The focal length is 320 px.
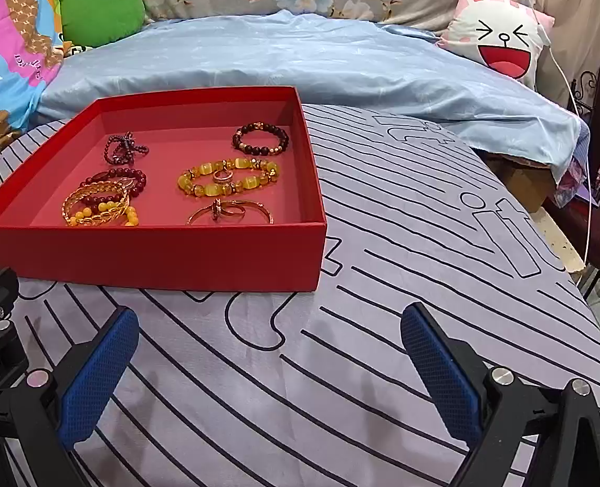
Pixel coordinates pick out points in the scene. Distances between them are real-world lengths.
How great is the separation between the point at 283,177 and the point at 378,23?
1132 millimetres

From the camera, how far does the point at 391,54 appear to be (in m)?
0.660

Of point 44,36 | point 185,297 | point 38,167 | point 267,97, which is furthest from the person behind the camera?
point 44,36

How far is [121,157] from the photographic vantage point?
0.938 feet

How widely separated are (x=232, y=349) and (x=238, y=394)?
2.5cm

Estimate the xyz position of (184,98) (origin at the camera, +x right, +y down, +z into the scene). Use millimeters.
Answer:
(-127, -161, 319)

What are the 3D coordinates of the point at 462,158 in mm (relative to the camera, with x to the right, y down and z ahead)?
(190, -94, 335)

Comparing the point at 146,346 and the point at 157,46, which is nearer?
the point at 146,346

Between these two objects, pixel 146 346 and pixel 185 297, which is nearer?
pixel 146 346

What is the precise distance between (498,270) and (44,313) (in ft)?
1.001

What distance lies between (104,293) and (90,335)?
30 millimetres

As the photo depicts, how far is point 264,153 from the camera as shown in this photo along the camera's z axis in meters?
0.299

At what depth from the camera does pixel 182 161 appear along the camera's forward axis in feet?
0.946

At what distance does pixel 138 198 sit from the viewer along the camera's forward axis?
0.244 metres

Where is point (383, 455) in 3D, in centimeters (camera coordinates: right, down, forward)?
(3.9, 9.5, 12.0)

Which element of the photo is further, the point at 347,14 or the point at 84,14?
the point at 347,14

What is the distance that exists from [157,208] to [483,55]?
43.29 inches

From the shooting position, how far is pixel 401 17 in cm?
99.4

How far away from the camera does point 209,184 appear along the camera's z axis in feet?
0.810

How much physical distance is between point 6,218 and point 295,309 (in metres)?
0.230

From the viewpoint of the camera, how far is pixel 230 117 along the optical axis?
13.43 inches

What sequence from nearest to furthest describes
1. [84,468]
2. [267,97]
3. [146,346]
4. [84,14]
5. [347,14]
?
1. [84,468]
2. [146,346]
3. [267,97]
4. [84,14]
5. [347,14]

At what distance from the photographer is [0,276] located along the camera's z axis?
10.8 cm
